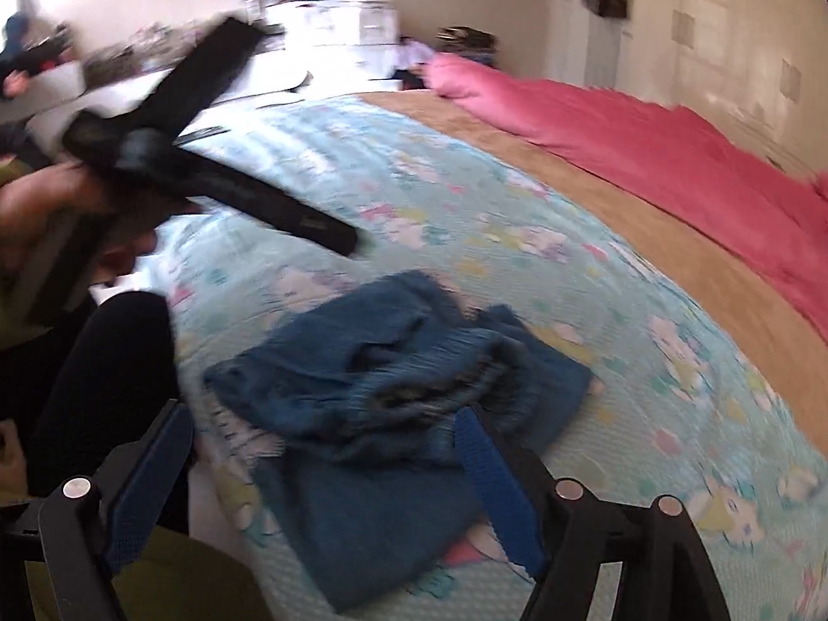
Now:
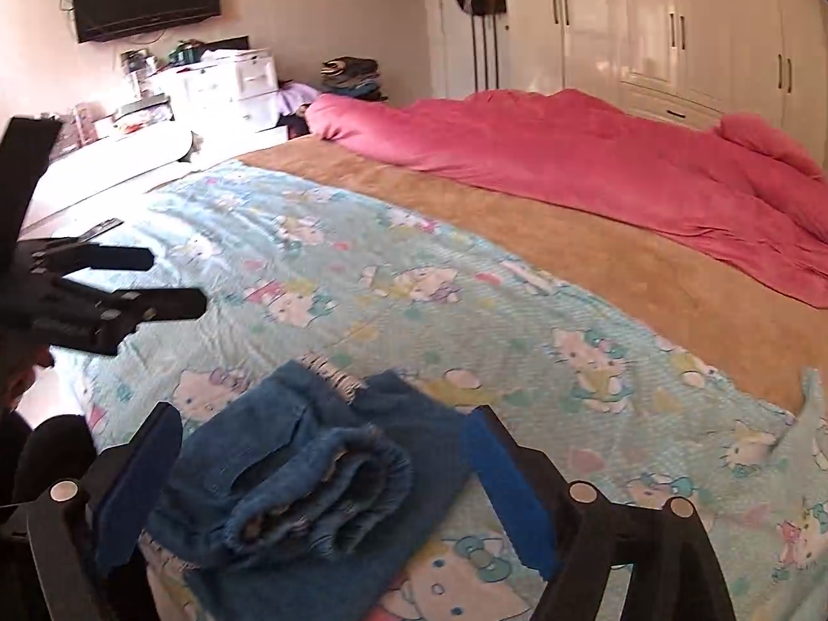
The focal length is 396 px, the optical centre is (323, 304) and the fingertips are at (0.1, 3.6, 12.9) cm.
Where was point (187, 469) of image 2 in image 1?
[290, 348]
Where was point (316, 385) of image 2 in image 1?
[438, 294]
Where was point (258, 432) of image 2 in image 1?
[372, 327]
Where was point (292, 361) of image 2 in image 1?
[412, 270]
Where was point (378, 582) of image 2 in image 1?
[472, 509]
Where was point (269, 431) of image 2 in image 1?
[384, 327]
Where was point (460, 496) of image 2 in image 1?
[561, 437]
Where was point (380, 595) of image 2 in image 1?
[468, 526]
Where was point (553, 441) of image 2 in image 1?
[641, 415]
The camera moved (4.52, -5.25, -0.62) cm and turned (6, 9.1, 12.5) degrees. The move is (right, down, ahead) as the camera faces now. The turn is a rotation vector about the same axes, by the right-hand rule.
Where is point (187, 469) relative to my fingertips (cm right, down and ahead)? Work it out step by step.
Match in image 1: (290, 348)
Lens distortion: too large to triangulate
Depth by eye ≈ 28.2 cm
Right of the camera ≈ -10.8 cm
Down from the camera ≈ 13.1 cm
Offset = (right, down, depth) - fingertips = (-10.8, 13.1, 28.2) - (0.1, 3.6, 12.9) = (-10.9, 9.5, 15.3) cm
Would closing now pinch that exact spot? no
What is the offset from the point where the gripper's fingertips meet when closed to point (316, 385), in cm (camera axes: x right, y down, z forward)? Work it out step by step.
Match in image 1: (438, 294)
Lens distortion: small
With the camera's turn undone = (438, 294) rotated by (-6, -9.1, -12.5) degrees = (372, 318)
Disparity in y = 318 - 385 = -67 px
Pixels from centre = 318 - 304 = 14 px
Depth = (focal length * move down - pixels from centre * move ahead) / disparity = (396 * (-5.25) - 14 * (-0.62)) / (-67) = (-2079 - (-8.68)) / (-67) = -2070.32 / (-67) = 30.9 cm
Right of the camera = (x - centre x) * depth / focal length = (316 - 323) * 30.9 / 396 = -0.5 cm
Down from the camera = (y - centre y) * depth / focal length = (385 - 304) * 30.9 / 396 = 6.3 cm
Offset = (right, down, depth) - fingertips = (-0.5, 6.3, 30.9) - (0.1, 3.6, 12.9) = (-0.6, 2.7, 18.0) cm
Would closing now pinch that exact spot? no
